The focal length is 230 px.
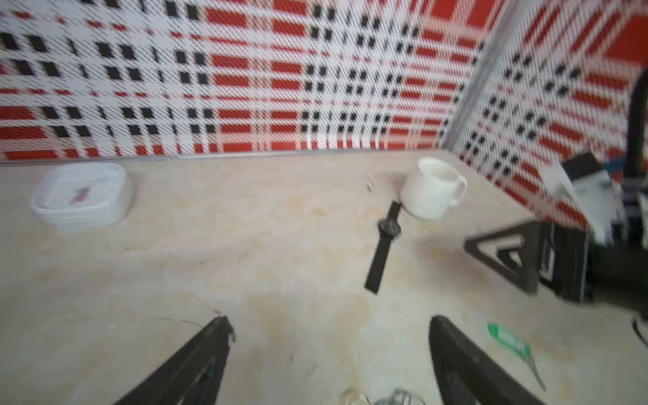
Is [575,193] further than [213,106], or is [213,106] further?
[213,106]

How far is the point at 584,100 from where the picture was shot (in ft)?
1.606

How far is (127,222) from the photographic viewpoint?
33.7 centimetres

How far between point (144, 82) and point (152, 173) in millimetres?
164

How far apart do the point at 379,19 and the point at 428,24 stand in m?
0.137

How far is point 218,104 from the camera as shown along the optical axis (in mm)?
501

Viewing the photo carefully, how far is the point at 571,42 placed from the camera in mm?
498

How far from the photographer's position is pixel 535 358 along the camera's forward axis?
0.940 ft

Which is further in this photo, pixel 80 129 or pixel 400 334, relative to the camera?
pixel 80 129

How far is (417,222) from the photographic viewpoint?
0.446m

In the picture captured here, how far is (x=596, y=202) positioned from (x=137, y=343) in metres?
0.478

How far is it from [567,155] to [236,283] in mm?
734

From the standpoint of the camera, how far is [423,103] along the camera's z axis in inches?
26.83

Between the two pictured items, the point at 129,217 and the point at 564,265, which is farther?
the point at 129,217

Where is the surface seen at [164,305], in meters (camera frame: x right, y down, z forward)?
(-0.189, 0.114, 0.262)

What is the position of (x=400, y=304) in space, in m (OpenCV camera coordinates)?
(0.098, 0.133, 0.312)

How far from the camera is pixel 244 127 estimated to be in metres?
0.554
